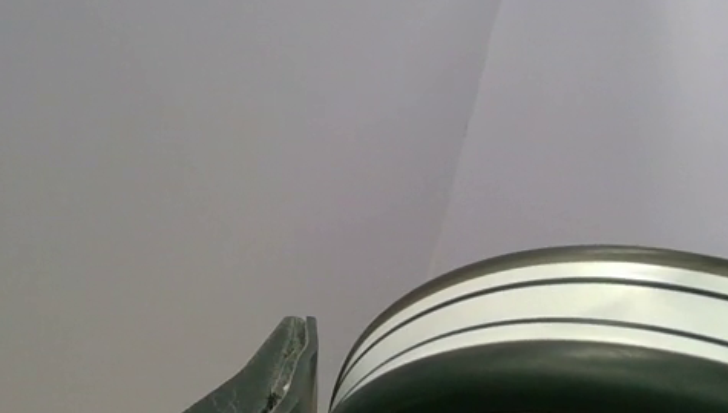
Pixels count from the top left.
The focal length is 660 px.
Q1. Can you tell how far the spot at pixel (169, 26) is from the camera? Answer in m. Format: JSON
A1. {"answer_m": 0.605}

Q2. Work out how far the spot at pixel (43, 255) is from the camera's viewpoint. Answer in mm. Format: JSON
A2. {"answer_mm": 594}

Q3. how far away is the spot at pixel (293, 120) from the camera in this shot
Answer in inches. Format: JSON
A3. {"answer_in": 28.7}

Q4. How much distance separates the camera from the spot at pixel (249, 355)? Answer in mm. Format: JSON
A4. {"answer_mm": 787}

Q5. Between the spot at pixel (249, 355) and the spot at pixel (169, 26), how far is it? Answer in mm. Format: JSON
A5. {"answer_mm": 388}

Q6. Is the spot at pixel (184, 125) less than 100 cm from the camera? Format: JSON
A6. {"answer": true}

